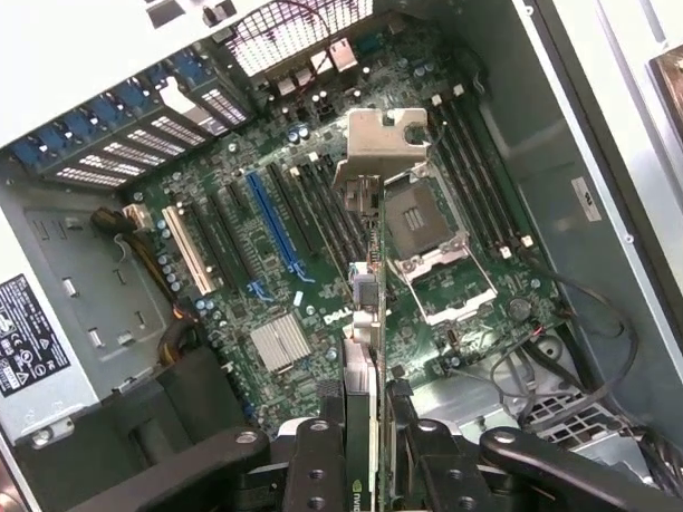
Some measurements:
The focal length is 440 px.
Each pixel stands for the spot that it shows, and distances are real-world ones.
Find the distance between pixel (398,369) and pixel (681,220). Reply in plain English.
I'd say 29.9 cm.
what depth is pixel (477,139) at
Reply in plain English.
About 38.7 cm from the camera.
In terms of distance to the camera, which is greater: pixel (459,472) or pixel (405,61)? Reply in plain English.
That would be pixel (405,61).
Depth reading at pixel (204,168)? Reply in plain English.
Maybe 40.4 cm.
